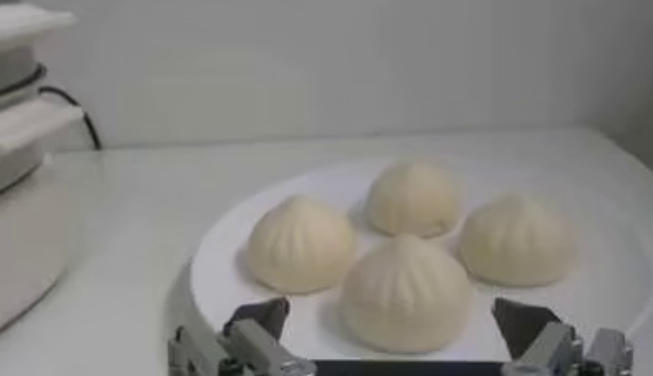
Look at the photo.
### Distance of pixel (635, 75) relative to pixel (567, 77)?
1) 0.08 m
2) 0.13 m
1

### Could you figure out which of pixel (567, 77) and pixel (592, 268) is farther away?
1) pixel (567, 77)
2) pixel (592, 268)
1

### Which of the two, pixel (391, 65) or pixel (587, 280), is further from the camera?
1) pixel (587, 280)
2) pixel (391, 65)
2

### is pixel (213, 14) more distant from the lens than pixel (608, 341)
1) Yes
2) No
1

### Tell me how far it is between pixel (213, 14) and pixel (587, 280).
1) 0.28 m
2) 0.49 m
2

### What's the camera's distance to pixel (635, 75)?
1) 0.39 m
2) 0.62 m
2

